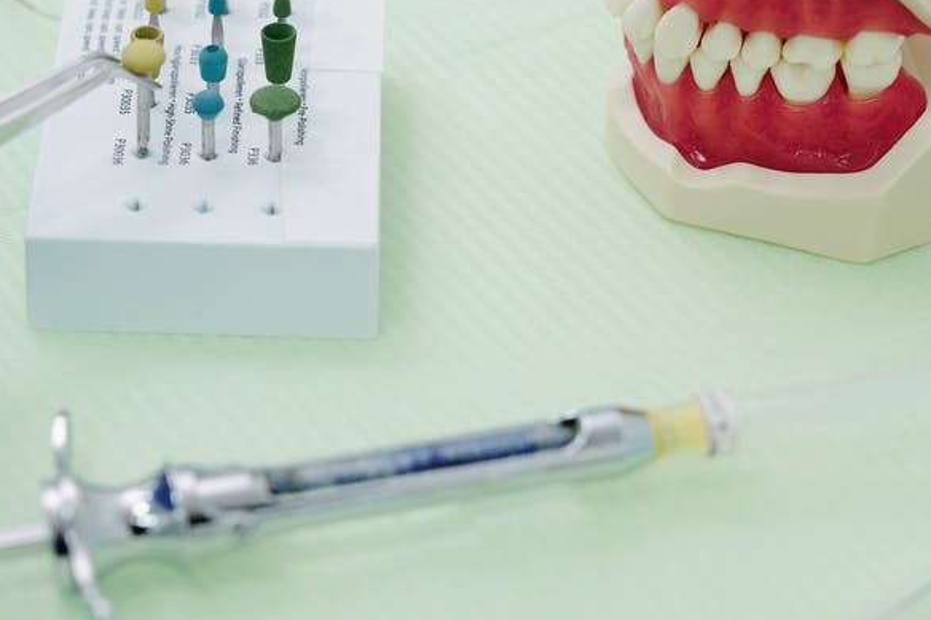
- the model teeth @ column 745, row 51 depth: 427 mm.
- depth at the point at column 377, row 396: 423 mm.
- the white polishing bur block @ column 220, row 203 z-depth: 432 mm.
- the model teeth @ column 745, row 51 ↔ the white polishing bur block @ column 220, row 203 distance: 80 mm.
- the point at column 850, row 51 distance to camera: 421 mm.
